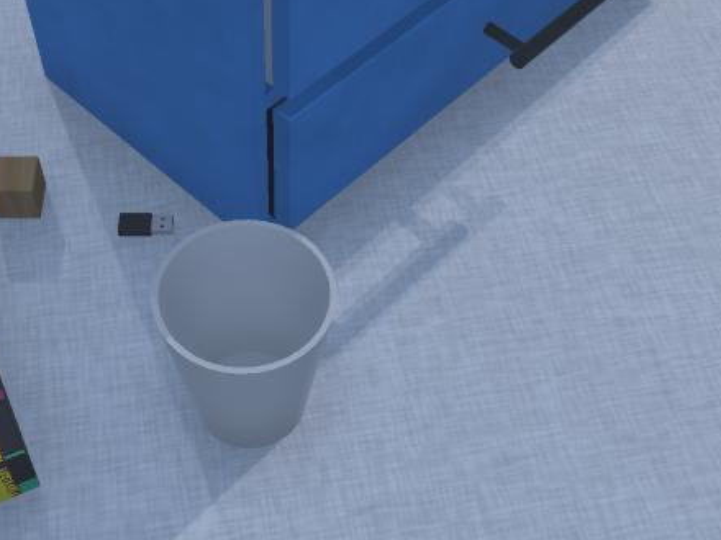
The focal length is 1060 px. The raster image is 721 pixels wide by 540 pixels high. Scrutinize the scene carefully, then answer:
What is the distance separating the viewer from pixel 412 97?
620mm

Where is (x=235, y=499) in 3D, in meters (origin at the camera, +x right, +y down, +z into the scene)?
(-0.062, 0.114, 0.523)

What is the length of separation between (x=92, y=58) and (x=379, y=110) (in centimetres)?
16.9

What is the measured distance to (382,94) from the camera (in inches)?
23.18

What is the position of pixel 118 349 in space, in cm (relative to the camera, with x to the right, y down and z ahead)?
(-13.0, 4.3, 56.8)

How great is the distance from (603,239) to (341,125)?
6.83 inches

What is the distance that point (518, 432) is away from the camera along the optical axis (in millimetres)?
553

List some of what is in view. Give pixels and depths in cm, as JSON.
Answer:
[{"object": "block", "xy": [17, 187], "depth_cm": 59.5}, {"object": "cup", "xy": [246, 321], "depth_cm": 54.9}]

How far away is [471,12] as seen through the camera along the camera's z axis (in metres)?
0.612

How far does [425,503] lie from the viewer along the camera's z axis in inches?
20.79

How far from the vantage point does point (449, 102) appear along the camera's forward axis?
666 millimetres

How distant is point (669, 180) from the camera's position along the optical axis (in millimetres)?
658

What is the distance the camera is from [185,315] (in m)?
0.513
